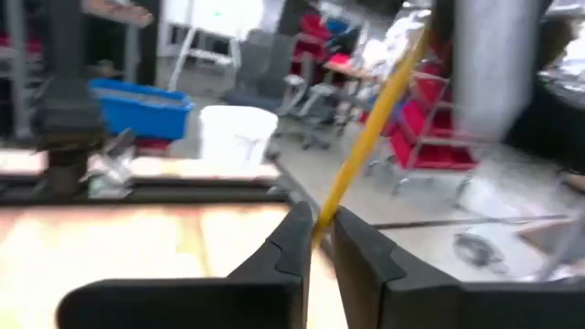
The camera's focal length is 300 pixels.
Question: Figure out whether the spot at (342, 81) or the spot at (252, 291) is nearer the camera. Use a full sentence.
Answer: Between the spot at (342, 81) and the spot at (252, 291), the nearer to the camera turns out to be the spot at (252, 291).

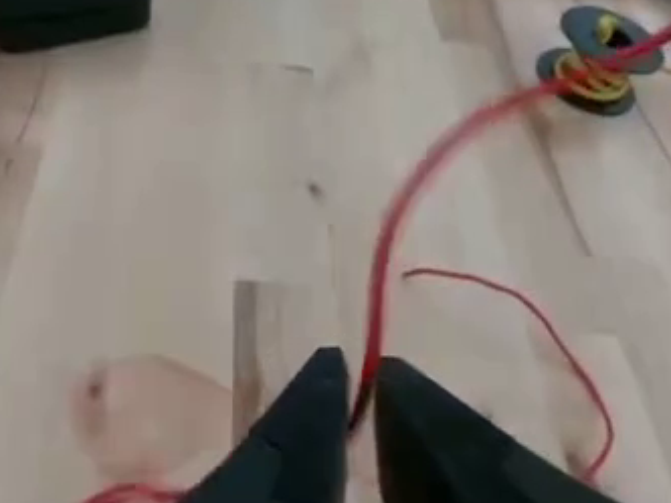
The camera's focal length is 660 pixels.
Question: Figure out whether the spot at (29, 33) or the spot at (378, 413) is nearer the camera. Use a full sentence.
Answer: Between the spot at (29, 33) and the spot at (378, 413), the nearer to the camera turns out to be the spot at (378, 413).

